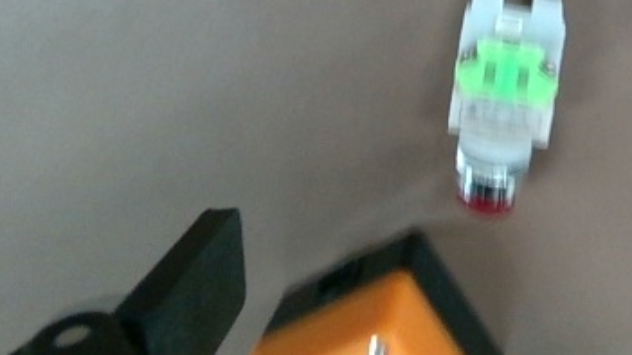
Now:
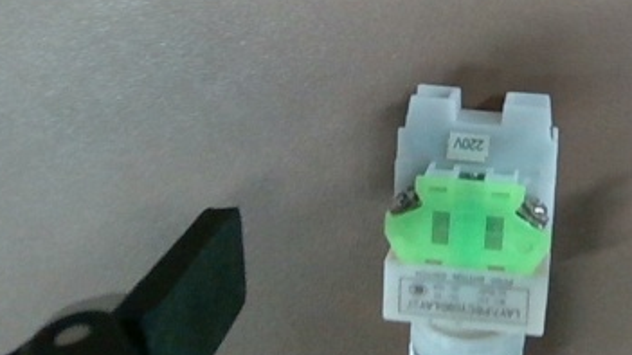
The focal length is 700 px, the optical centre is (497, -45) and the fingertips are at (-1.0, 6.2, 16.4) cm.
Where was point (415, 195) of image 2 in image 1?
[475, 51]
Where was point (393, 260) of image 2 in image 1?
[458, 90]
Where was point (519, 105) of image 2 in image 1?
[542, 1]
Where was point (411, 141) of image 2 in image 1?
[473, 17]
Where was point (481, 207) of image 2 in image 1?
[516, 62]
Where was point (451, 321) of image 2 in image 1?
[490, 130]
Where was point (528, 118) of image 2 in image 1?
[548, 10]
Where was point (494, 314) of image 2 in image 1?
[518, 127]
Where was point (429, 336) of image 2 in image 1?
[473, 138]
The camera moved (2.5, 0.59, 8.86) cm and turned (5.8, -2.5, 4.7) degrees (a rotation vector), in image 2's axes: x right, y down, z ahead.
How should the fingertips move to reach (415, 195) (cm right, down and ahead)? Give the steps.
In image 1: (475, 51)
Lens distortion: small
Corrected for the turn = (475, 51) rotated by (-5.8, 2.5, -4.7) degrees = (516, 125)
Parallax in x = 516 - 415 = 101 px
Pixels from centre = 516 - 497 = 19 px
Depth = (focal length * move right - pixels from centre * move ahead) / parallax = (700 * 2.5 - 19 * 8.86) / 101 = (1750 - 168.34) / 101 = 1581.66 / 101 = 15.7 cm
Right of the camera = (x - centre x) * depth / focal length = (415 - 497) * 15.7 / 700 = -1.8 cm
Down from the camera = (y - centre y) * depth / focal length = (195 - (-45)) * 15.7 / 700 = 5.4 cm
Offset = (right, down, depth) - fingertips = (-1.8, 5.4, 15.7) - (-1.0, 6.2, 16.4) = (-0.8, -0.8, -0.7) cm
Is that point where the fingertips would close? yes
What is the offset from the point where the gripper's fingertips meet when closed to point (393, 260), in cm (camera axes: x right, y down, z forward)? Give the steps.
In image 1: (458, 90)
Lens distortion: small
Corrected for the turn = (458, 90) rotated by (-5.8, 2.5, -4.7) degrees = (502, 167)
Parallax in x = 502 - 393 = 109 px
Pixels from centre = 502 - 497 = 5 px
Depth = (focal length * move right - pixels from centre * move ahead) / parallax = (700 * 2.5 - 5 * 8.86) / 109 = (1750 - 44.3) / 109 = 1705.7 / 109 = 15.6 cm
Right of the camera = (x - centre x) * depth / focal length = (393 - 497) * 15.6 / 700 = -2.3 cm
Down from the camera = (y - centre y) * depth / focal length = (260 - (-45)) * 15.6 / 700 = 6.8 cm
Offset = (right, down, depth) - fingertips = (-2.3, 6.8, 15.6) - (-1.0, 6.2, 16.4) = (-1.3, 0.6, -0.8) cm
Is that point where the fingertips would close? yes
